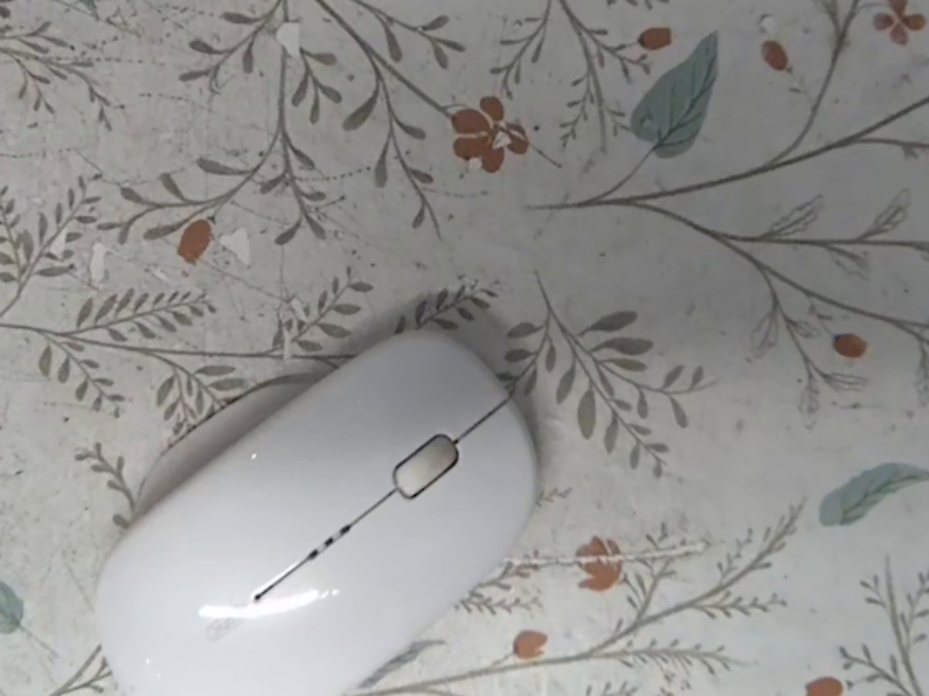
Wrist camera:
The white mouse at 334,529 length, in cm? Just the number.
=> 10.7
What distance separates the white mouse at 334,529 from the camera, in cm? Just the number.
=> 20.4
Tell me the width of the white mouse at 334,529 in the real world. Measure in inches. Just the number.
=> 2.3
